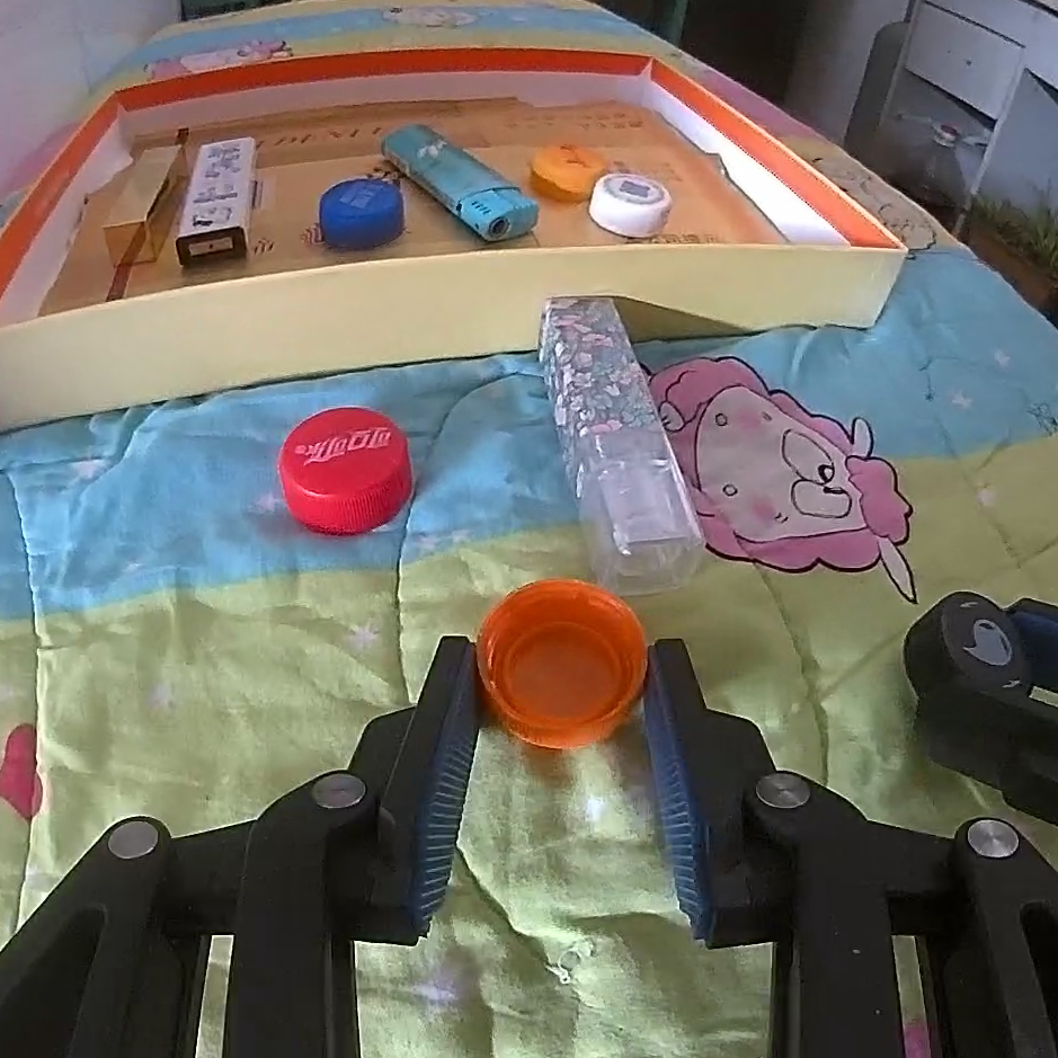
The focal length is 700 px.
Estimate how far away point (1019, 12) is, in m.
0.89
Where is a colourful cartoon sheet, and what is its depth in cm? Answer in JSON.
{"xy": [32, 639], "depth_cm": 11.4}
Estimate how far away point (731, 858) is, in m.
0.07
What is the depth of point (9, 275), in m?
0.17
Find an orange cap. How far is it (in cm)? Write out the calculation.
Position in the image: (565, 654)
Endpoints: (561, 579), (561, 748)
Span in the image = 748 - 579 = 169 px
Physical span: about 3.1 cm
Depth = focal length * physical span / span in the image = 700 * 3.1 / 169 = 12.8 cm
